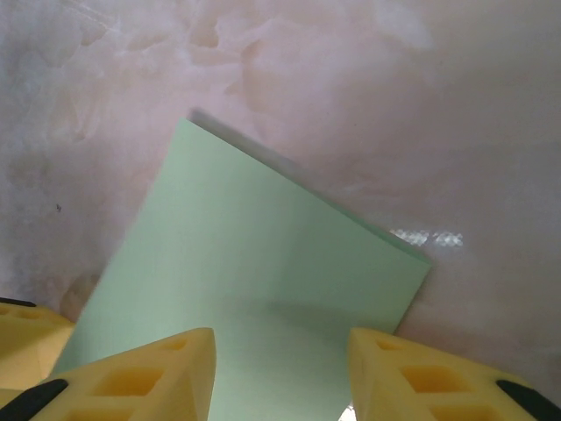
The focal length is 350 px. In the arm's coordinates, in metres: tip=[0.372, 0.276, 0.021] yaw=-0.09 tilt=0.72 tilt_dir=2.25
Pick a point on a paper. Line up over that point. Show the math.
Paper: at (253, 254)
Where the gripper would land: (300, 334)
Offset right in the picture ≈ -0.016 m
Offset up in the picture ≈ 0.024 m
Picture right, in the arm's axes = (cos(yaw), sin(yaw)) = (cos(-0.09), sin(-0.09)) = (0.996, -0.090)
Picture up, in the arm's axes = (-sin(yaw), cos(yaw)) = (0.090, 0.996)
Move = offset right × picture right + offset up × picture up = -0.016 × (0.996, -0.090) + 0.024 × (0.090, 0.996) = (-0.014, 0.025) m
Target = tip + move = (0.372, 0.276) + (-0.014, 0.025) = (0.358, 0.301) m
Distance to move = √((-0.014)² + 0.025²) = 0.029 m
Lined up to begin with (within 0.02 m)? 0.029 ≥ 0.02, so no
